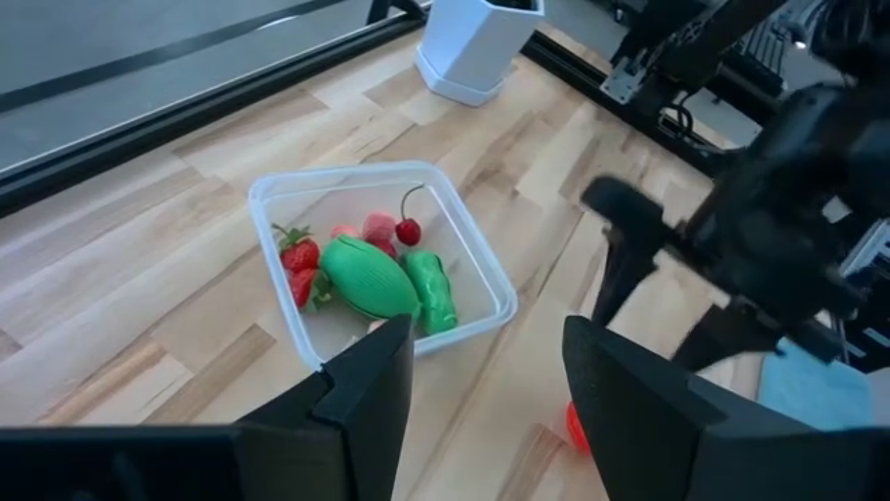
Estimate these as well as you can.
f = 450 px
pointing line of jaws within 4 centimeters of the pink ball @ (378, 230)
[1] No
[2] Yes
1
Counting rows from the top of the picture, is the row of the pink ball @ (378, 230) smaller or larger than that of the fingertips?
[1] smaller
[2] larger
1
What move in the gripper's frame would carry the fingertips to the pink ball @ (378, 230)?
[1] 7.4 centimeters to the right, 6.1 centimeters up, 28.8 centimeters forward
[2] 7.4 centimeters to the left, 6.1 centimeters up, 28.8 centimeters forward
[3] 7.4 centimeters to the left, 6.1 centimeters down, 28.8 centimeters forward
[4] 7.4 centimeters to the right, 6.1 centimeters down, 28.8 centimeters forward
3
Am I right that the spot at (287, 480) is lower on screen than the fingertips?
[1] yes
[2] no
1
